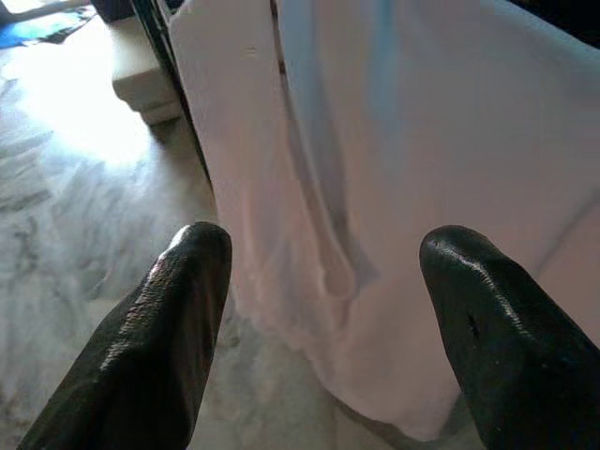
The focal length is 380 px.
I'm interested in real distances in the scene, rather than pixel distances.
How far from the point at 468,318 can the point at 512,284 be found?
1.2 centimetres

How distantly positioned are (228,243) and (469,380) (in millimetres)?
65

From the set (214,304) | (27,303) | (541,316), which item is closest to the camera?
(541,316)

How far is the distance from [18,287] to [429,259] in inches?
46.74

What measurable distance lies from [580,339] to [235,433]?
30.87 inches

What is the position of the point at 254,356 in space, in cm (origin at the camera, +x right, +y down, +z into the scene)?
(-10.5, 27.9, 80.9)

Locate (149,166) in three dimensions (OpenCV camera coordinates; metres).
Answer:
(-0.504, -0.193, 1.237)

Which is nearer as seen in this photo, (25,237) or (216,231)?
(216,231)

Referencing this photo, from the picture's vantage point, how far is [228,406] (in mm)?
755

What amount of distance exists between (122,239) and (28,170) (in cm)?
55.7

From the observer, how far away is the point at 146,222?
107.7 centimetres

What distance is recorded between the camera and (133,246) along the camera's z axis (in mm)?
1027

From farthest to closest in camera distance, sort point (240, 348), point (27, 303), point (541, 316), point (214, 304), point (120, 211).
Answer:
point (120, 211) → point (27, 303) → point (240, 348) → point (214, 304) → point (541, 316)

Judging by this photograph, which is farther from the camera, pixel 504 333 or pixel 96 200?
pixel 96 200

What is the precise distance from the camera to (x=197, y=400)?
7.6cm

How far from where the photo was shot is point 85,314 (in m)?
0.915

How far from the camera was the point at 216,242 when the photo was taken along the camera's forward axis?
92mm

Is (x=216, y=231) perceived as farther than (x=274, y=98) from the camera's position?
No

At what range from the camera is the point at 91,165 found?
1.273 meters

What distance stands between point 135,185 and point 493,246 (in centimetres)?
124.9

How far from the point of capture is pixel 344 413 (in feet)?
2.363

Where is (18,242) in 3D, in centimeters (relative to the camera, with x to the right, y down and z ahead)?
(-81.9, 4.8, 108.2)

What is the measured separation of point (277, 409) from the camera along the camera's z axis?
2.431ft
